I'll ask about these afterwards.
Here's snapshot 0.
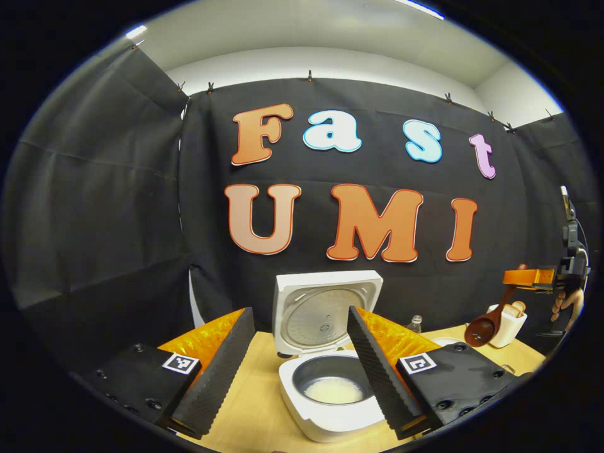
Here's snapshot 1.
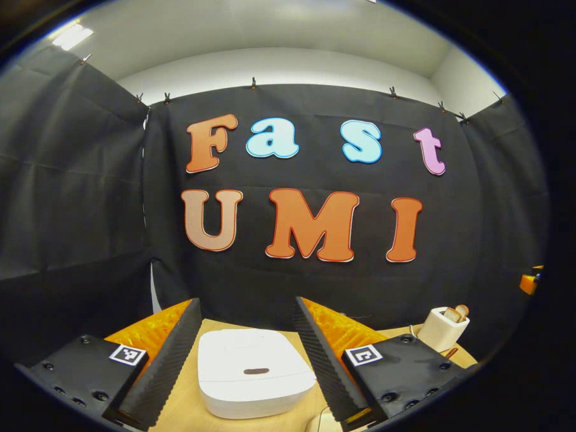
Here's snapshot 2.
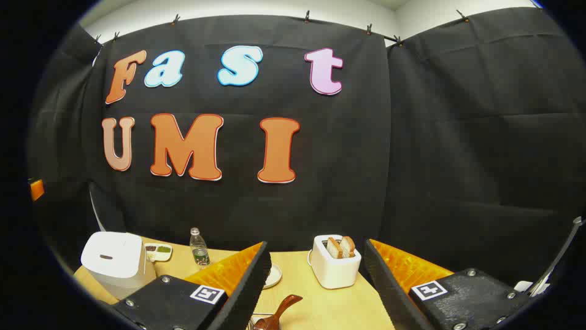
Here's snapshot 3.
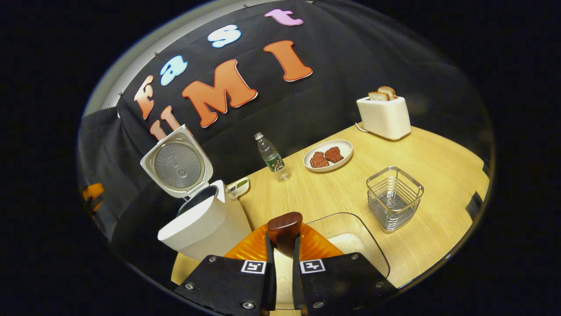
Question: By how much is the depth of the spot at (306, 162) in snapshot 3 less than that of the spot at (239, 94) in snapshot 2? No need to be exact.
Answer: 19 cm

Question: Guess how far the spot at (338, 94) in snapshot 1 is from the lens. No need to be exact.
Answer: 83 cm

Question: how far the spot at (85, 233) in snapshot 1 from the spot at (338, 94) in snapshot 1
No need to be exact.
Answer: 133 cm

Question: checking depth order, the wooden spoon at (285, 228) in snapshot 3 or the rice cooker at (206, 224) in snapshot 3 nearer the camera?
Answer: the wooden spoon

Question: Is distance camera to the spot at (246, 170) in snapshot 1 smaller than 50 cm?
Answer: no

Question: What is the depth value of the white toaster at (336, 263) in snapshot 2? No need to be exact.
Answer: 51 cm

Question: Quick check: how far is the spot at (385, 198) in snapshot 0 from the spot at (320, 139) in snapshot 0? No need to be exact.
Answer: 37 cm

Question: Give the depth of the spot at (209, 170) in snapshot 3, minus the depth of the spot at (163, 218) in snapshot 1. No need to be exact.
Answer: -42 cm

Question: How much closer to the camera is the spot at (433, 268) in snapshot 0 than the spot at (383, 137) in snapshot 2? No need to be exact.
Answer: 19 cm

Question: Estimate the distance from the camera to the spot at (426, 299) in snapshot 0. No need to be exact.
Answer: 68 cm

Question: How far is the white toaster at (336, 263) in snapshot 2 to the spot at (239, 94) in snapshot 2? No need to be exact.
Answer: 80 cm

